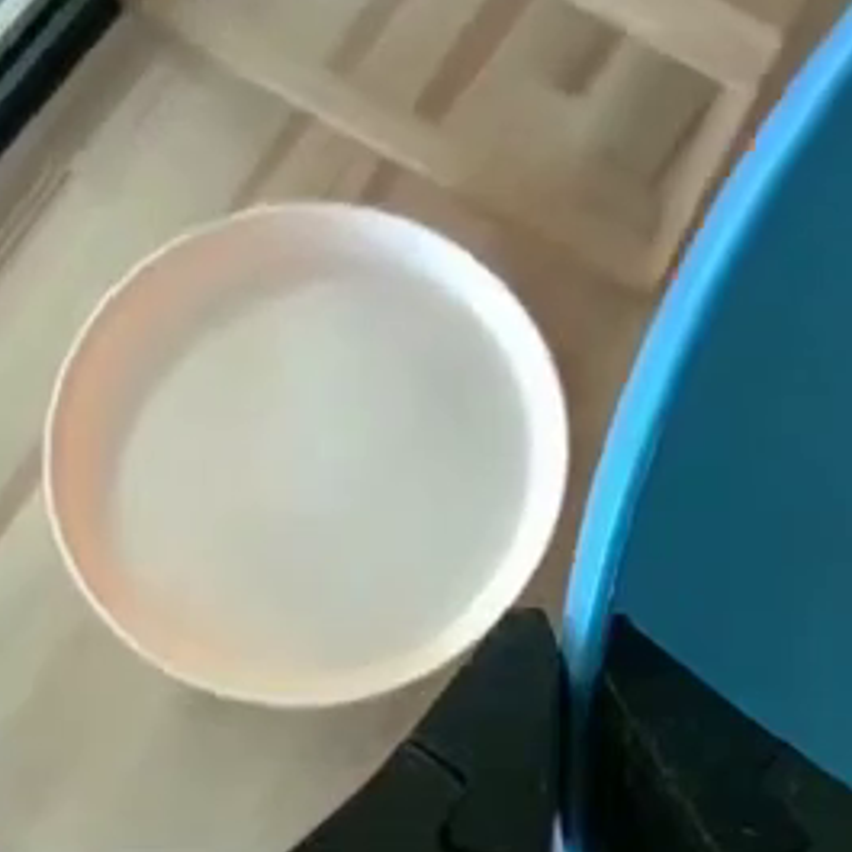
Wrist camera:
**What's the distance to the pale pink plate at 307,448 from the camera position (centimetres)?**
39.1 cm.

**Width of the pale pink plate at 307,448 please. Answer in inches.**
7.4 in.

